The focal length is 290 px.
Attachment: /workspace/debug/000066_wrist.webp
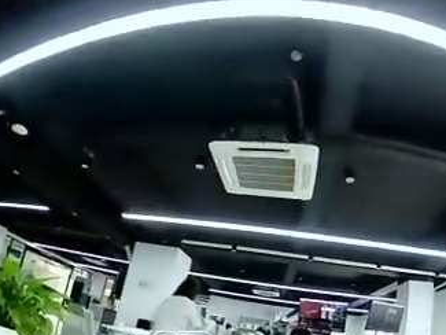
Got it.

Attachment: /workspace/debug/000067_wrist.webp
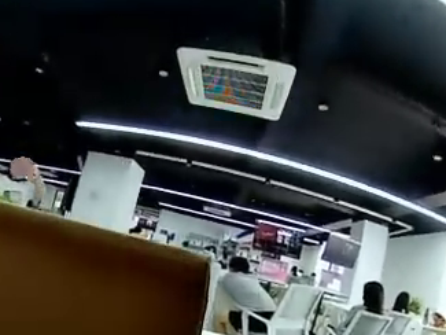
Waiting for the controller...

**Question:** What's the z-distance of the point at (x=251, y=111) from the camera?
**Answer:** 2.9 metres.

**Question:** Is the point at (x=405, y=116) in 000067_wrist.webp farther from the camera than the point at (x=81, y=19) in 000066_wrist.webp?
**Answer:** Yes.

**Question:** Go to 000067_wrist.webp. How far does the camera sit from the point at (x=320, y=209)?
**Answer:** 5.2 metres.

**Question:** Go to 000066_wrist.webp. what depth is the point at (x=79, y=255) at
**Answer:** 4.3 metres.

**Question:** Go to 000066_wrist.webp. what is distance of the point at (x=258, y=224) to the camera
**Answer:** 4.1 metres.

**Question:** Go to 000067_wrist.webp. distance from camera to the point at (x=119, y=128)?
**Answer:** 4.0 metres.

